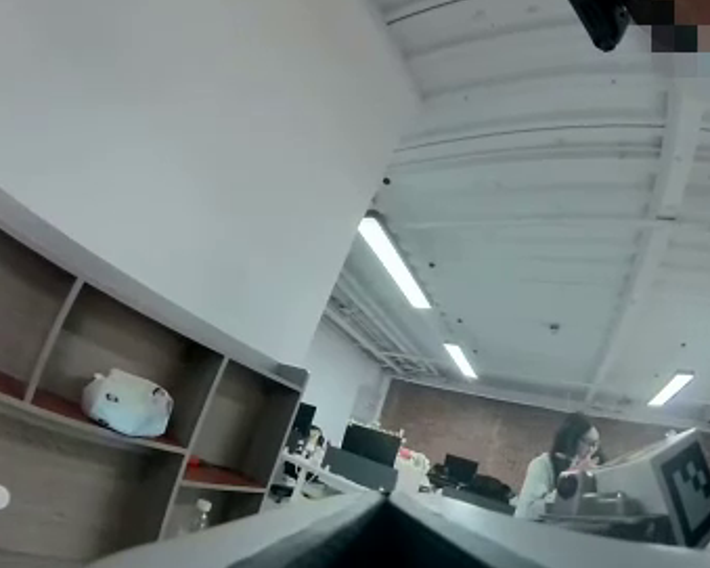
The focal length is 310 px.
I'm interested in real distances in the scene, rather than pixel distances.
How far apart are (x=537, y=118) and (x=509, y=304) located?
2.150 meters

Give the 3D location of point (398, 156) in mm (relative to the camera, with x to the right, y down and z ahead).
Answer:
(295, -904, 2190)

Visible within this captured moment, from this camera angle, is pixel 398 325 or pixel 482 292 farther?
pixel 398 325

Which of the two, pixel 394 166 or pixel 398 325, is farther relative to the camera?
pixel 398 325

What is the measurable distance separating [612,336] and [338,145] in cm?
348.2

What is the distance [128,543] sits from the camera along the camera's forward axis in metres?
0.475

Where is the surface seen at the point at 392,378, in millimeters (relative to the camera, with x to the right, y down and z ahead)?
(691, 1741, 5631)

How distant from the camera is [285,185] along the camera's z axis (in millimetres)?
936

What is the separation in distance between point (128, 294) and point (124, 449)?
0.328 m

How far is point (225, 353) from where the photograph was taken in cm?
62.7

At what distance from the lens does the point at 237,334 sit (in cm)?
80.1

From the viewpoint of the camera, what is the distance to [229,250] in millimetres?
788

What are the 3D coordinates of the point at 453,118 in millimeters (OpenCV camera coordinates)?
(565, -1010, 1791)

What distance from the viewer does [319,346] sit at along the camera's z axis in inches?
189.37

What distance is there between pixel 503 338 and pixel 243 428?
386.9 cm

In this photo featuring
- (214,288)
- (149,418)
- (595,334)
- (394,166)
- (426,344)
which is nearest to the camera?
(149,418)

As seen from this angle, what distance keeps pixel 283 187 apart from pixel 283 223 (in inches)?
4.14

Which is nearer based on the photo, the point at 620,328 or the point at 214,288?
the point at 214,288

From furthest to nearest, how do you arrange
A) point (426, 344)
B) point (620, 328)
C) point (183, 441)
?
point (426, 344)
point (620, 328)
point (183, 441)

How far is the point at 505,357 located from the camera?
4355mm

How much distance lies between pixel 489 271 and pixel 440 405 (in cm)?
341.4

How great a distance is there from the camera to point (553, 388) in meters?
4.659

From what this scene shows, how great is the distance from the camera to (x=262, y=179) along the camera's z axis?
0.870 metres
